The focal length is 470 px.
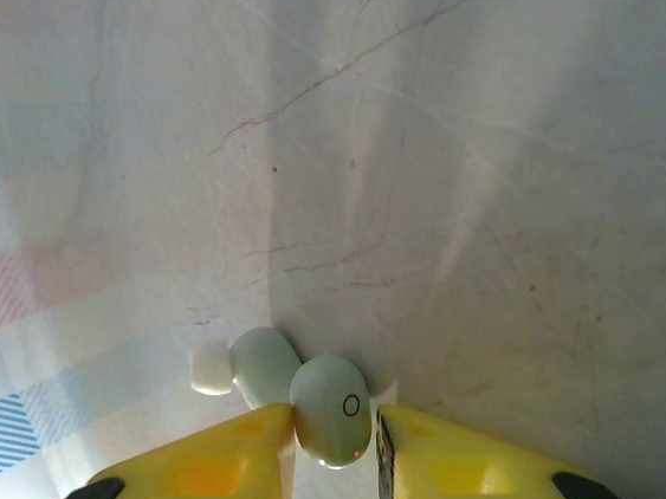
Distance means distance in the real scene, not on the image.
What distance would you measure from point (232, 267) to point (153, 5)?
0.213 feet

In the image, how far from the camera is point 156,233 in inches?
5.68

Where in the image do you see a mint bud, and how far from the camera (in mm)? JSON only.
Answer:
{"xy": [329, 422], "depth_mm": 87}

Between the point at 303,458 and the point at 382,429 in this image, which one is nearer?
the point at 382,429

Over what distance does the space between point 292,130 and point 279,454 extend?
0.057 metres

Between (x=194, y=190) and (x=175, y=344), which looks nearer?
(x=194, y=190)

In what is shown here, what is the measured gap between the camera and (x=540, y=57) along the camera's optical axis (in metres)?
0.056

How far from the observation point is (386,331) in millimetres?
88

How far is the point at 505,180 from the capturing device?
2.51 inches

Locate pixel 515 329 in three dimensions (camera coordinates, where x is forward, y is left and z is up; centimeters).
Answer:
(6.9, -2.7, -1.2)

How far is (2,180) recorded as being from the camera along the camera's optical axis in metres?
0.263

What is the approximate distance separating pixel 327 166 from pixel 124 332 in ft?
0.489

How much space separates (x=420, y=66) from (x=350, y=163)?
2.1 centimetres

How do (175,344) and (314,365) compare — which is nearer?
(314,365)

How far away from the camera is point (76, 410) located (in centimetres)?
32.3

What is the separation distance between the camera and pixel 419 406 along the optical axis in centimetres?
8.8

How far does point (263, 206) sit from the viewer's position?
0.336 feet

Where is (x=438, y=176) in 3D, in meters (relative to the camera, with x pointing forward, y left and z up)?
(0.071, -0.016, 0.011)
